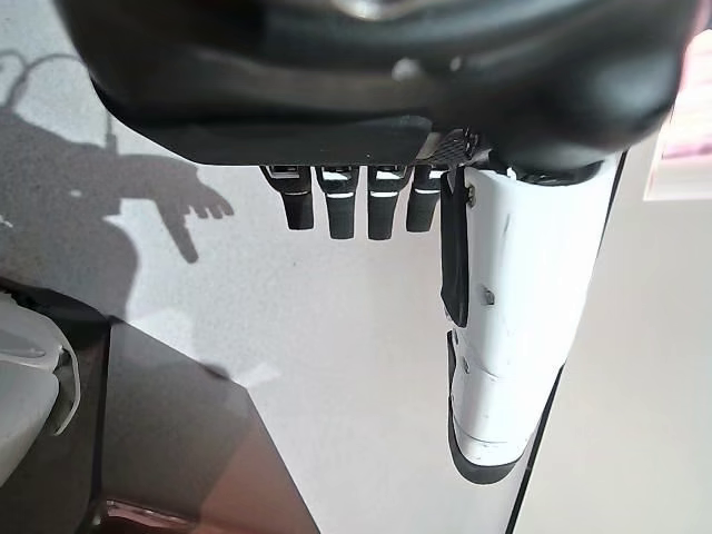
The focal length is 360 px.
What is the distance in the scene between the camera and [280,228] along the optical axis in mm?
735
